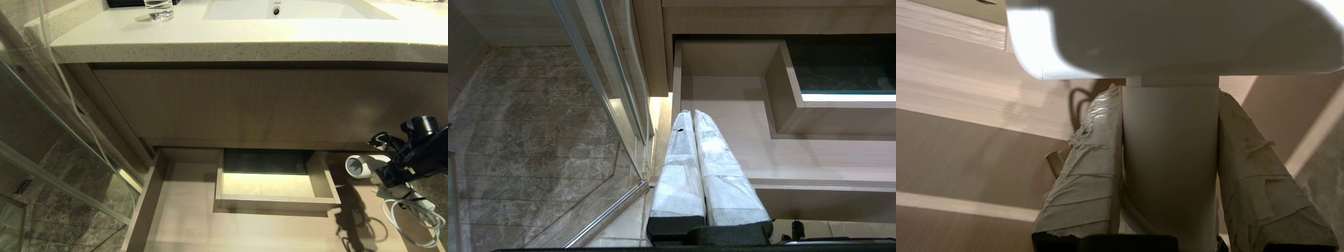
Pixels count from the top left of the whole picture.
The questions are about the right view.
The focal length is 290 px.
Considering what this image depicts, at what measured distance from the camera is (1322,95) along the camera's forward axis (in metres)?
0.246

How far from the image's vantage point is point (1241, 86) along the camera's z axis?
1.193 feet

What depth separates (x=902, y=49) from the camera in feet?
1.109

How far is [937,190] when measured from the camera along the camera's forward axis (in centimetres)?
32.0

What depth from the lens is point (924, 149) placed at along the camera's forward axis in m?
0.344

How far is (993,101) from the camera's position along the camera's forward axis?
0.375m

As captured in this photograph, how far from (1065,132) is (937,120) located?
156 millimetres

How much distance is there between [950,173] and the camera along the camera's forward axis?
333mm

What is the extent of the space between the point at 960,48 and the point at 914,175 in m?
0.146

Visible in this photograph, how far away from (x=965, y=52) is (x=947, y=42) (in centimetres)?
2.0

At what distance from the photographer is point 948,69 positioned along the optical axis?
35.1cm

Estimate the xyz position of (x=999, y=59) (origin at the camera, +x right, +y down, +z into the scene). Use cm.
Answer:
(-14.1, -7.7, 34.7)

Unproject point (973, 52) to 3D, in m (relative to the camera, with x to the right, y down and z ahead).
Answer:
(-0.167, -0.084, 0.341)

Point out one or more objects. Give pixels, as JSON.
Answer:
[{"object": "hair dryer", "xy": [1196, 20]}]

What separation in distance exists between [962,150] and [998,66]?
0.108 metres
